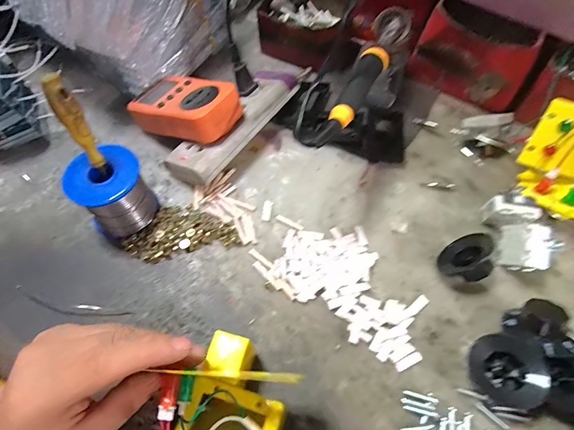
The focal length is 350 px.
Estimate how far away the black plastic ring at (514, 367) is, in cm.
25.6
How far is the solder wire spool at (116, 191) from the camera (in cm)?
32.4
